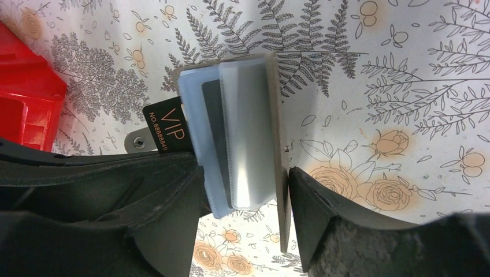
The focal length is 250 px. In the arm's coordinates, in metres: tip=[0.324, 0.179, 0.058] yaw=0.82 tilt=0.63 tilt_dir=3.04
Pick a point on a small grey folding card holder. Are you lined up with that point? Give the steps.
Small grey folding card holder: pixel (249, 142)
Going straight down, the gripper lands at: (246, 171)
Gap right in the image ≈ 0.001 m
Gap up in the image ≈ 0.017 m
Image right, in the arm's axes = (cos(yaw), sin(yaw)) = (cos(0.82), sin(0.82)) = (0.682, 0.731)
Image up, in the arm's axes = (-sin(yaw), cos(yaw)) = (-0.731, 0.682)
Move = gap right · image right + gap up · image up = 0.001 · (0.682, 0.731) + 0.017 · (-0.731, 0.682) = (-0.012, 0.012) m
Target = tip + move = (0.324, 0.179) + (-0.012, 0.012) = (0.312, 0.191) m
Length of the move = √((-0.012)² + 0.012²) = 0.017 m
Lined up (within 0.02 m)? 0.017 < 0.02, so yes
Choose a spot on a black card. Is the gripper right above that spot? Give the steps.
Black card: pixel (164, 113)
Going straight down, the gripper lands at: (246, 171)
Gap right in the image ≈ -0.050 m
Gap up in the image ≈ 0.033 m
Image right, in the arm's axes = (cos(yaw), sin(yaw)) = (cos(0.82), sin(0.82)) = (0.682, 0.731)
Image up, in the arm's axes = (-sin(yaw), cos(yaw)) = (-0.731, 0.682)
Move = gap right · image right + gap up · image up = -0.050 · (0.682, 0.731) + 0.033 · (-0.731, 0.682) = (-0.058, -0.014) m
Target = tip + move = (0.324, 0.179) + (-0.058, -0.014) = (0.266, 0.165) m
Length of the move = √((-0.058)² + (-0.014)²) = 0.060 m
Lined up (within 0.02 m)? 0.060 ≥ 0.02, so no
